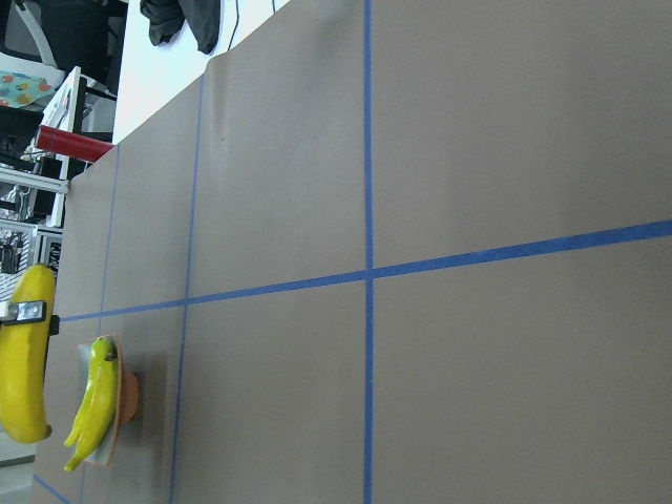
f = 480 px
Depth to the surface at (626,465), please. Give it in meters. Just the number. 0.315
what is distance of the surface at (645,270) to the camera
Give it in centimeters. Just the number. 32.1
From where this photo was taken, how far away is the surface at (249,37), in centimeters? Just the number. 77.6
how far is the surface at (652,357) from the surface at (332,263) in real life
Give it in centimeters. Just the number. 32.8
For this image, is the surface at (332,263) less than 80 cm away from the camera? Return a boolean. True
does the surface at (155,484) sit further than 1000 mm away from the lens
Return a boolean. False
